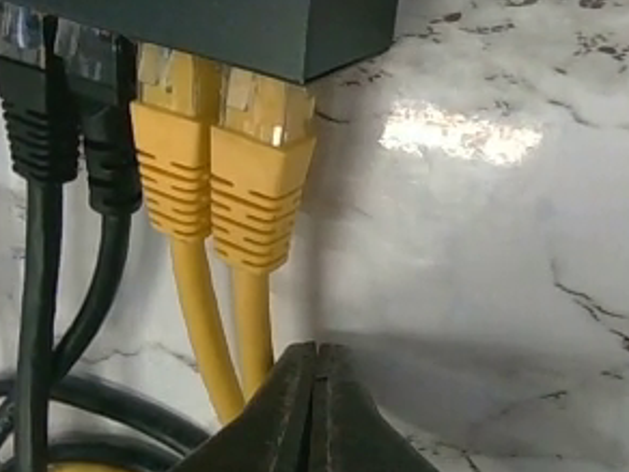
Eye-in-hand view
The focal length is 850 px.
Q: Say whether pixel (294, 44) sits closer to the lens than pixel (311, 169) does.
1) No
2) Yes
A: 2)
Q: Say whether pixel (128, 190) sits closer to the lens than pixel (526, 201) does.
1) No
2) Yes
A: 1)
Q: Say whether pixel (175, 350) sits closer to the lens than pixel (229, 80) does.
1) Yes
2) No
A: 2)
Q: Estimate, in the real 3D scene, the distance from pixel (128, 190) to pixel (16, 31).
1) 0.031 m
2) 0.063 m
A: 1)
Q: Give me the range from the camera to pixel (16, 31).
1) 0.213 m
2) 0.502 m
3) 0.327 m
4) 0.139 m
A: 4)
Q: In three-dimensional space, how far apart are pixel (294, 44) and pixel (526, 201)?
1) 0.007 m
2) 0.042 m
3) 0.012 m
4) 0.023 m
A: 2)
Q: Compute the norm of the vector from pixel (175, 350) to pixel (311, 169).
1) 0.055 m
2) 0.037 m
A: 1)
